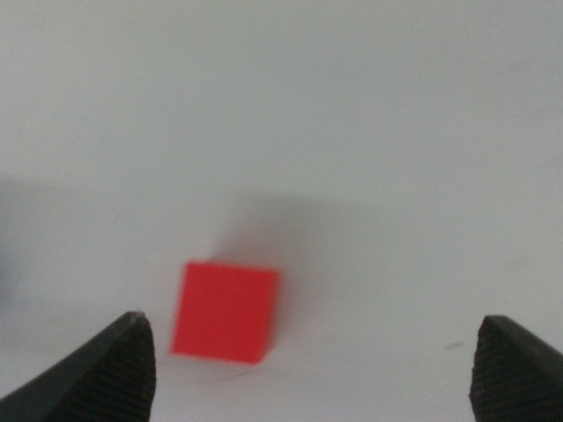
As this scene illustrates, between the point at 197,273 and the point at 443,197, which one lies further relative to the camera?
the point at 443,197

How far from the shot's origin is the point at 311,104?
1.117 feet

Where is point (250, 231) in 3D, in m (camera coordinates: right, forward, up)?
(-0.020, 0.334, -0.013)

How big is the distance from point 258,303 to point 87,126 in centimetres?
17.9

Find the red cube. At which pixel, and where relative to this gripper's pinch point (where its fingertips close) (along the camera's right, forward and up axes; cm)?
(224, 311), offset (-3.5, 14.1, -1.7)

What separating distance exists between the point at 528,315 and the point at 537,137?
0.108 meters

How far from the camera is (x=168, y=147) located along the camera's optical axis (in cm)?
34.4

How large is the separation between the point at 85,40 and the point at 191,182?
12.2 centimetres

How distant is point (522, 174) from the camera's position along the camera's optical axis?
0.325m

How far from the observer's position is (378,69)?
340mm

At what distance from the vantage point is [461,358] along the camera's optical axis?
31.5cm

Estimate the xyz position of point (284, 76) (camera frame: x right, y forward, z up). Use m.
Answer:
(0.002, 0.344, 0.087)

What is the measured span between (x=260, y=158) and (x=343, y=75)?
7.5cm

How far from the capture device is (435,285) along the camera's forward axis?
321 mm

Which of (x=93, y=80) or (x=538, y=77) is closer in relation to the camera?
(x=538, y=77)

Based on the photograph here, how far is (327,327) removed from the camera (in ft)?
1.059

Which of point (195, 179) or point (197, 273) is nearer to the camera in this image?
point (197, 273)

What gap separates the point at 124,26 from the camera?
35.5 centimetres
